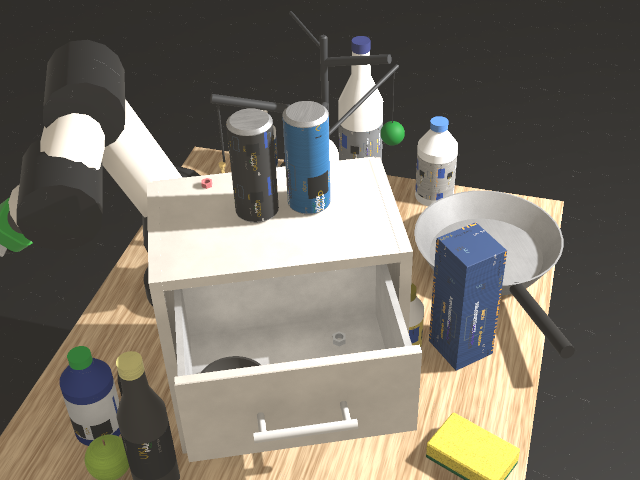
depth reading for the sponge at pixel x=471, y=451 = 120 centimeters.
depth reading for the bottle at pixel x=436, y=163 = 157 centimeters.
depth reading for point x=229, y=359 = 112 centimeters.
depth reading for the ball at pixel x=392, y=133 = 149 centimeters.
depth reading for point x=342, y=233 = 110 centimeters.
